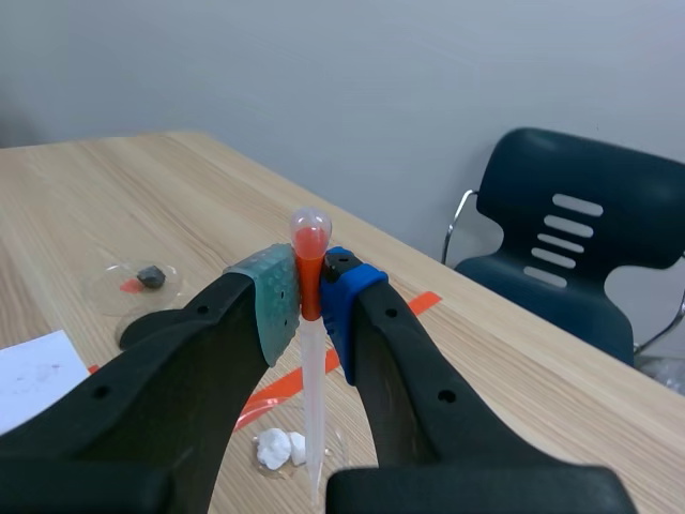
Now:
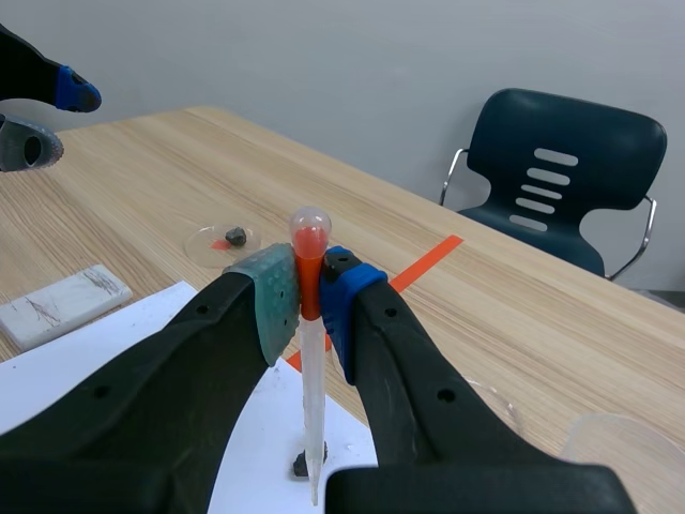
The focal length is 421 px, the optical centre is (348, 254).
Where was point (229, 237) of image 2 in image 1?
[141, 277]
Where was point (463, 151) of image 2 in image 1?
[473, 193]
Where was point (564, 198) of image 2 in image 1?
[587, 252]
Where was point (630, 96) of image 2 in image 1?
[665, 142]
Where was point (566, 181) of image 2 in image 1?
[589, 232]
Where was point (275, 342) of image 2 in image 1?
on the gripper
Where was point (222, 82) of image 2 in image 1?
[217, 109]
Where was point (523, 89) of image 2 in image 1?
[542, 129]
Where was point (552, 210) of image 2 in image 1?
[573, 264]
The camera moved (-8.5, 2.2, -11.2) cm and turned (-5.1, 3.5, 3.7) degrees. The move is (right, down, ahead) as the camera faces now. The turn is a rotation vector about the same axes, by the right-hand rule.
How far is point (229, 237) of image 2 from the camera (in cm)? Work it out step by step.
Match in image 1: (141, 277)
Lens distortion: small
With the camera's turn undone = (141, 277) rotated by (5.1, -3.5, -3.7) degrees = (109, 254)
Disparity in x = 109 - 229 = -120 px
Pixels from centre = 109 - 348 = -239 px
Depth = (focal length * move right - pixels from centre * move ahead) / disparity = (421 * (-8.5) - (-239) * (-11.2)) / (-120) = (-3578.5 - 2676.8) / (-120) = -6255.3 / (-120) = 52.1 cm
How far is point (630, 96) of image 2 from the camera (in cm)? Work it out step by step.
Match in image 1: (665, 142)
Lens distortion: small
With the camera's turn undone = (665, 142) rotated by (5.1, -3.5, -3.7) degrees = (626, 87)
Disparity in y = 87 - 96 = -9 px, too small to triangulate
Estimated depth ≈ 108.5 cm
